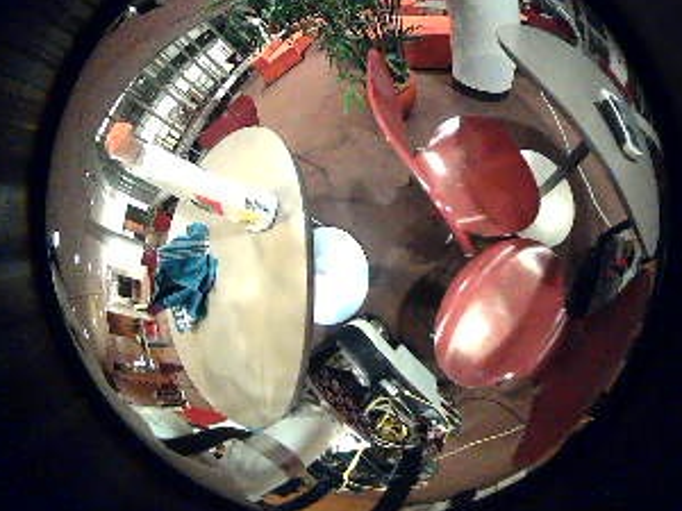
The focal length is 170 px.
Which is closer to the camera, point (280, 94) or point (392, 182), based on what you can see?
point (392, 182)

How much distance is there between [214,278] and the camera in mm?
351

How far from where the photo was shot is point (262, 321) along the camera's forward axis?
268 millimetres

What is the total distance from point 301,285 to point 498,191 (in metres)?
0.695

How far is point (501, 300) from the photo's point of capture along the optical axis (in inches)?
16.05

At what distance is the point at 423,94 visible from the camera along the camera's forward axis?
34.11 inches

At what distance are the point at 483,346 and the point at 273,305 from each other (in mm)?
611

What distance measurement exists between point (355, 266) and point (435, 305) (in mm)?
482

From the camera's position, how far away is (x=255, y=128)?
1.185ft

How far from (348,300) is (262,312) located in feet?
2.485

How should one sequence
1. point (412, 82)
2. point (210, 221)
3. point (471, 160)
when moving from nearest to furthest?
point (210, 221)
point (471, 160)
point (412, 82)

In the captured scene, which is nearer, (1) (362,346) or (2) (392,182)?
(1) (362,346)

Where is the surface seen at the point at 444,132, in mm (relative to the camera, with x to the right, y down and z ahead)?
(380, -433, 449)

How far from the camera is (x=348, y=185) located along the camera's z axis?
3.586ft

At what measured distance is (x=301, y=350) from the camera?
230 millimetres

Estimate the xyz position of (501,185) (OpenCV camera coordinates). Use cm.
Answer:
(58.4, -22.2, 42.4)

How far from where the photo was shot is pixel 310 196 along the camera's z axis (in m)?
1.227

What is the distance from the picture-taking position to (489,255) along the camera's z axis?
408 millimetres

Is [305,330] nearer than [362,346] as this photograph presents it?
Yes

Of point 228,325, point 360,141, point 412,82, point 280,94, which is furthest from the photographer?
point 280,94

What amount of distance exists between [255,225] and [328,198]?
0.961 meters

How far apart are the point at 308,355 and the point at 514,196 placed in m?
0.743

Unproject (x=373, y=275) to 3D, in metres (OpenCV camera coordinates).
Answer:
(0.186, 0.121, 0.984)
